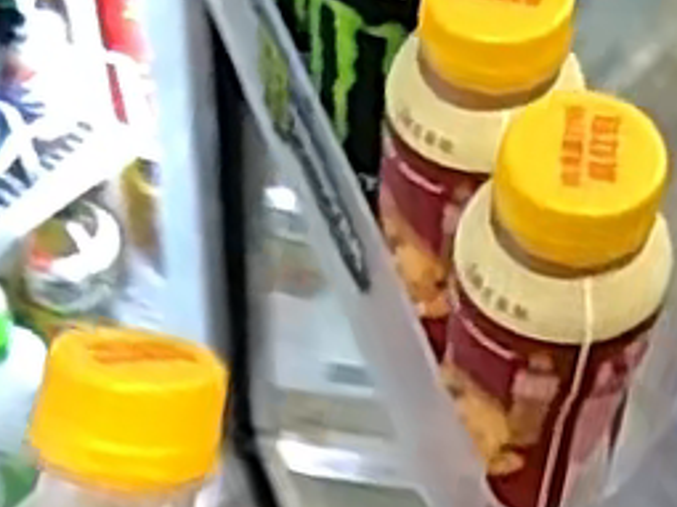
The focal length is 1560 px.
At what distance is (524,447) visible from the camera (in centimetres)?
45.7

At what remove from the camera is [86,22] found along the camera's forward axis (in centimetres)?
124.6

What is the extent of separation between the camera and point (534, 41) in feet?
1.346

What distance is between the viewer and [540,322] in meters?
0.400

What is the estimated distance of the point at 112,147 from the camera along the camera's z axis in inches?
52.17

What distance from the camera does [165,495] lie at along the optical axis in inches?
9.96

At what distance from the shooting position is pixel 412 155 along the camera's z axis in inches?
17.49

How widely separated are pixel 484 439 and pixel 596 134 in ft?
0.376

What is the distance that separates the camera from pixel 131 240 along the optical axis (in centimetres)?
148.5

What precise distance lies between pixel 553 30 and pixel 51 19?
837 millimetres

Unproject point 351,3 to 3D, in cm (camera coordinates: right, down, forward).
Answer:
(0.4, -7.5, 47.0)

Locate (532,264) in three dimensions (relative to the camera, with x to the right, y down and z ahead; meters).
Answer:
(0.048, 0.003, 0.394)

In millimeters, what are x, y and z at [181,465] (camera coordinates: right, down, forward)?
(-25, 34, 253)

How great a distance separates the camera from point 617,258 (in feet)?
1.269
